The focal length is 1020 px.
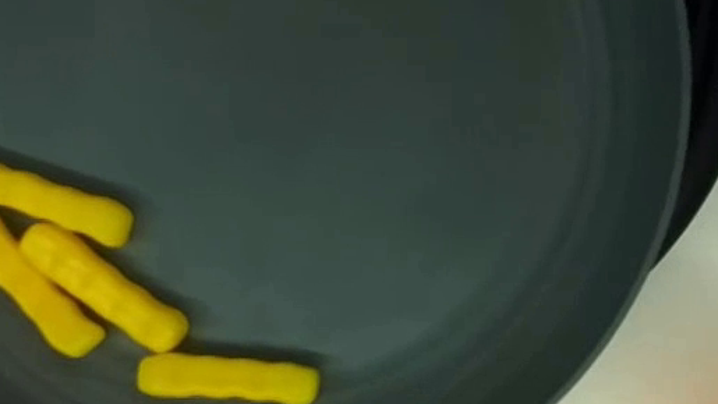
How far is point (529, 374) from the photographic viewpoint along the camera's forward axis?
29.2 centimetres

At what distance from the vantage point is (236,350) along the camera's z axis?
32.2 centimetres

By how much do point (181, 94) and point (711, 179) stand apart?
167mm

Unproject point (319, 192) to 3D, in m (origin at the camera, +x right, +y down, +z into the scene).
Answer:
(-0.011, -0.002, 0.326)

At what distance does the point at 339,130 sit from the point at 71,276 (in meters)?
0.09

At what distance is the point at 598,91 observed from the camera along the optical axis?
307 millimetres

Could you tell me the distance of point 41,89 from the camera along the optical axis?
1.127 feet

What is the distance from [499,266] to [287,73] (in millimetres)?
89

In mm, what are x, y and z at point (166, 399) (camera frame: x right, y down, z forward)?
(-56, 59, 315)

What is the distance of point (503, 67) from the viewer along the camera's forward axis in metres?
0.32

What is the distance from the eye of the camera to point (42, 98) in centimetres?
34.3

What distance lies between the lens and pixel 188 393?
31.1 cm

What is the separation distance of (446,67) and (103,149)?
0.354 ft

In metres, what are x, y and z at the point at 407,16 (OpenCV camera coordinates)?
(0.016, -0.057, 0.327)

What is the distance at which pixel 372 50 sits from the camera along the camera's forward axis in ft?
1.08

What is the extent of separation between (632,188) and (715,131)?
43 mm

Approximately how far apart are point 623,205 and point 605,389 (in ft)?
0.25

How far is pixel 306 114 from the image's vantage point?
0.33m
